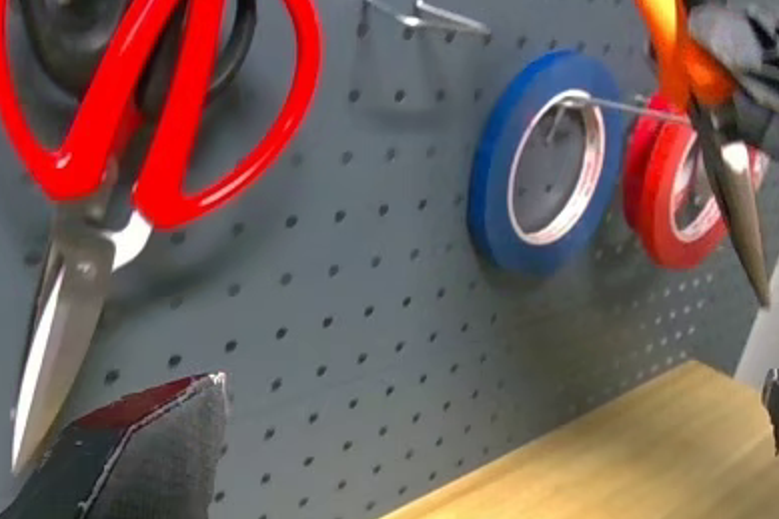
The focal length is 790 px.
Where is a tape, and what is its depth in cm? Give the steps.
Position in the image: (553, 79)
Opposite edges: (512, 269), (582, 58)
Size in the image = sqrt((582 - 512)^2 + (269 - 58)^2) = 222 px
Actual size: about 11.0 cm
Distance = focal length * actual size / size in the image = 790 * 11.0 / 222 = 39.1 cm
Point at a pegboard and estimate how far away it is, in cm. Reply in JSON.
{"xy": [393, 363], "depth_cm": 40.1}
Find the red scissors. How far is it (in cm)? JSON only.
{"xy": [153, 63], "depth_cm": 20.8}
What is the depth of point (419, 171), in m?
0.35
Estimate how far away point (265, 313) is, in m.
0.32
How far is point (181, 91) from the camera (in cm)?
20.7
